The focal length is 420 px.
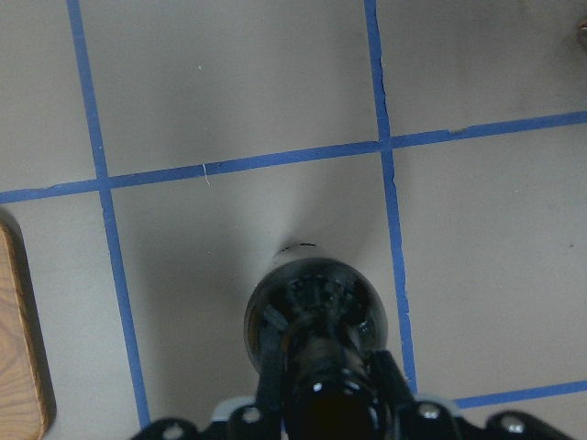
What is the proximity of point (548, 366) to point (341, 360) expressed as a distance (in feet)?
1.076

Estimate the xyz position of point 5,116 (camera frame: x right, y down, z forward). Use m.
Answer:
(-0.246, -0.084, 0.353)

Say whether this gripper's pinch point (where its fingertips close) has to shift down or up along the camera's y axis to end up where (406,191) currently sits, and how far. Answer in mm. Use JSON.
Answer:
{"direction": "up", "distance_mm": 82}

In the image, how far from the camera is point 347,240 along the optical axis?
1.197ft

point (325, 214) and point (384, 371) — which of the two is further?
point (325, 214)

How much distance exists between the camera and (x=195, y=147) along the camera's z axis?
0.357 metres

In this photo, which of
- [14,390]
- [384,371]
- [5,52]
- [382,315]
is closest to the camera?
[384,371]

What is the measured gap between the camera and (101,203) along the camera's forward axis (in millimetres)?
360

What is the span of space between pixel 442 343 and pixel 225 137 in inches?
10.27

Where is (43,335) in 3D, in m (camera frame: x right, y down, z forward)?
(-0.224, 0.104, 0.371)

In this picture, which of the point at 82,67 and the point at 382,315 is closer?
the point at 382,315

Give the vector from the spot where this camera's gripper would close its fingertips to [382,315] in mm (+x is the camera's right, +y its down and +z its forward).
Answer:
(31, -10, 55)

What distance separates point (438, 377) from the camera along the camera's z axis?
1.238 ft

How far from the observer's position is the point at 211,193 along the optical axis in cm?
36.0

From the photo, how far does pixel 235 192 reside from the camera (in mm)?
360

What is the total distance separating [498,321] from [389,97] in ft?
0.713

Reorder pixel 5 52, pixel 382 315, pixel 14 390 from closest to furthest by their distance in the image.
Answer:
pixel 382 315
pixel 5 52
pixel 14 390

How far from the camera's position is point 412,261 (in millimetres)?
367

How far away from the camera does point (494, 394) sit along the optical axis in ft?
1.245

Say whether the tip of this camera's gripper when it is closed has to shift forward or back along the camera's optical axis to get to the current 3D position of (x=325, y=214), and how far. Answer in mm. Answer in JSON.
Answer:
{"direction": "forward", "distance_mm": 203}

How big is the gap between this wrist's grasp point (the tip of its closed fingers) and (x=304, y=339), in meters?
0.016

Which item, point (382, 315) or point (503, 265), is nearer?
point (382, 315)

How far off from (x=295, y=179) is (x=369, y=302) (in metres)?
0.171

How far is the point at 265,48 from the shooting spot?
34.9cm

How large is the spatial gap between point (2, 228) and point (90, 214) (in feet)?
0.242

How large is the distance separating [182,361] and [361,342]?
235mm

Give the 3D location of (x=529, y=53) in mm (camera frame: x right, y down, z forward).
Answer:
(192, -136, 351)
